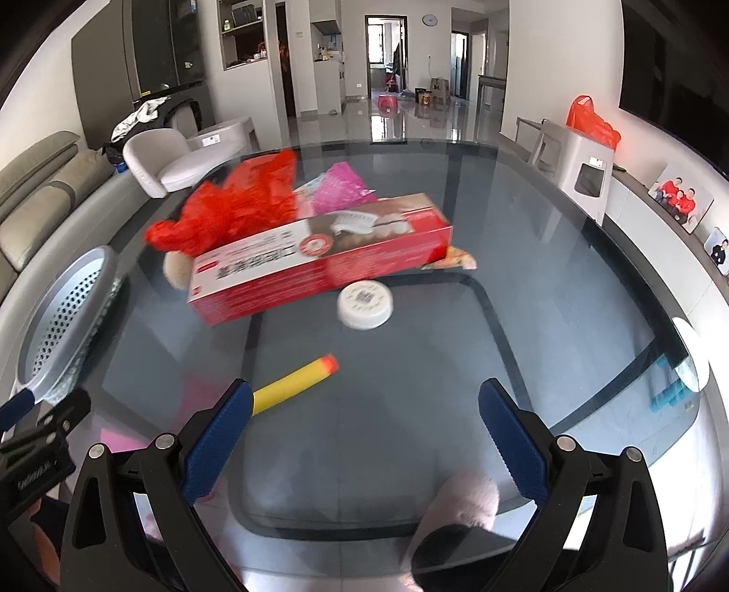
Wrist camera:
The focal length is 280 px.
The spot at [266, 383] has a depth from the camera of 0.178 m.
Measured from the camera, the spot at [275, 117] is 1.815 m away.
The picture puts the spot at [439, 186] at a depth of 0.392 m.
Relative to the camera, the spot at [331, 505] sits at a depth of 0.126 m.
From the viewpoint, the spot at [290, 161] is farther than the spot at [403, 509] by approximately 0.104 m.
